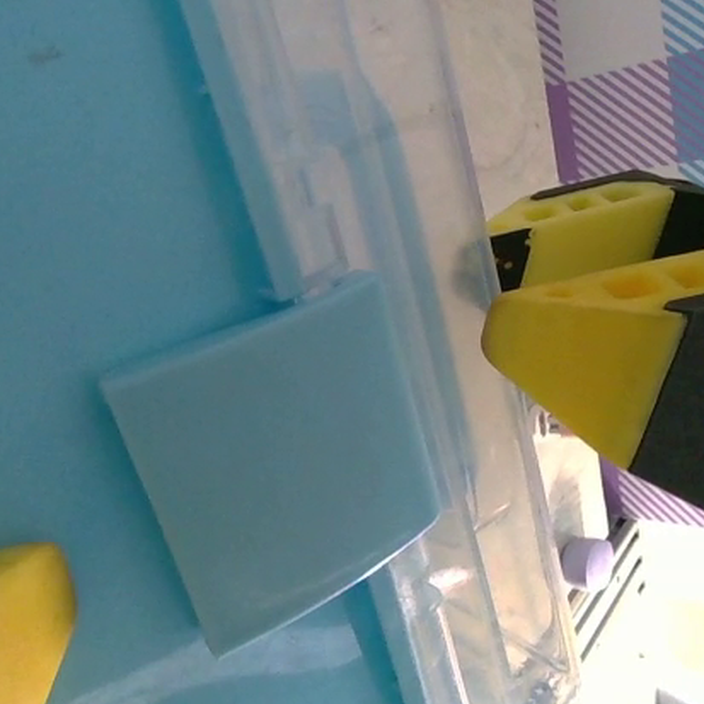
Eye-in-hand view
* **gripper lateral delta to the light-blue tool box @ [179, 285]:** 1.4 inches to the left
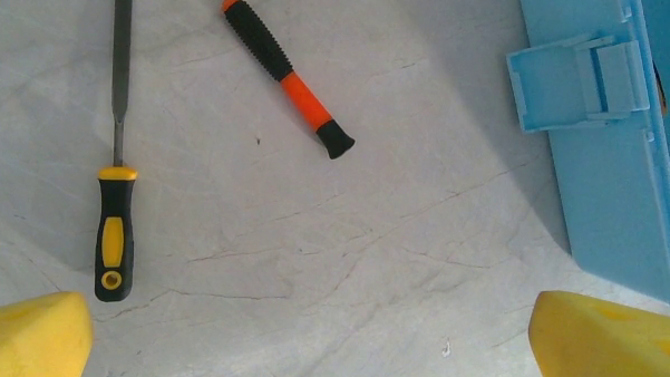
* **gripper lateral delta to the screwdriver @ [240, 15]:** 1.3 inches to the left
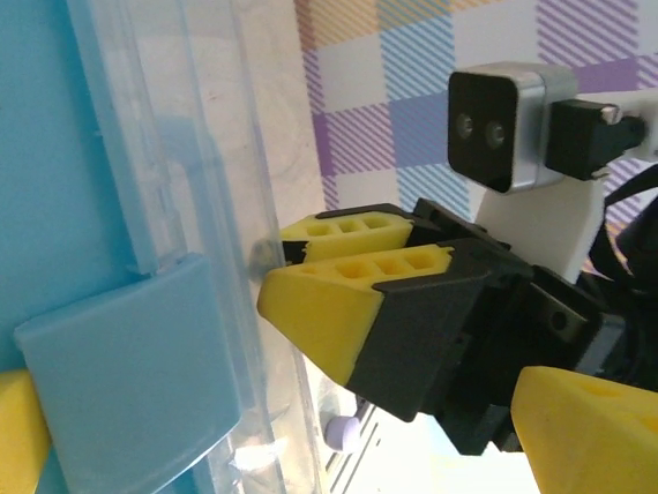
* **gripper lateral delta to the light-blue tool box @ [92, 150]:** 1.8 inches to the left
